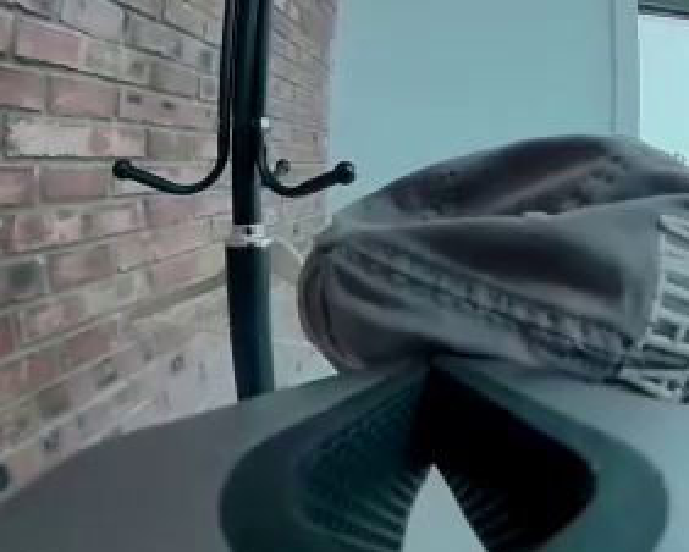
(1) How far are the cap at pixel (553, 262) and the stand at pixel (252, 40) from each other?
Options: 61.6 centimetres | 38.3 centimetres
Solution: 38.3 centimetres
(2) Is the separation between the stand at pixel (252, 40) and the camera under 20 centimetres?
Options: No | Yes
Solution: No
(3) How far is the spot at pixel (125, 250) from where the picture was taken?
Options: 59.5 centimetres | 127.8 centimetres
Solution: 59.5 centimetres
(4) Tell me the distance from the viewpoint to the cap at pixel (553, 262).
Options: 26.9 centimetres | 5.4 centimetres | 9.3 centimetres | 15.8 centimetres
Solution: 9.3 centimetres
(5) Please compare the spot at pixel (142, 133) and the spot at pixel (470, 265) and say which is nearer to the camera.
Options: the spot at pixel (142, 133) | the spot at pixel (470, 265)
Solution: the spot at pixel (470, 265)
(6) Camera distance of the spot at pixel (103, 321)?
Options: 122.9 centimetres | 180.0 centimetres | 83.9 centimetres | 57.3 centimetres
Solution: 57.3 centimetres
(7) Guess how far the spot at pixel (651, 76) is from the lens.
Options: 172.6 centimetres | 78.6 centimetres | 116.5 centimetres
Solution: 116.5 centimetres
